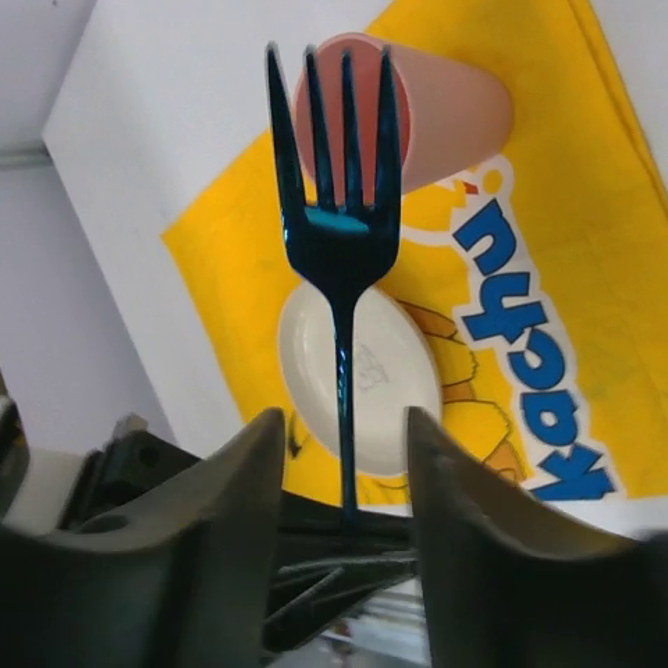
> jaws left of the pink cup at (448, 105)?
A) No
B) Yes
B
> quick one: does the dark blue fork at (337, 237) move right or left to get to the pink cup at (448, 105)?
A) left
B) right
B
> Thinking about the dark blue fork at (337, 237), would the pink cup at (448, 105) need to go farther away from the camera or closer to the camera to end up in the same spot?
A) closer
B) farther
A
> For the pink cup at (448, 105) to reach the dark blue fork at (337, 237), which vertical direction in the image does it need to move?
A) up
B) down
B
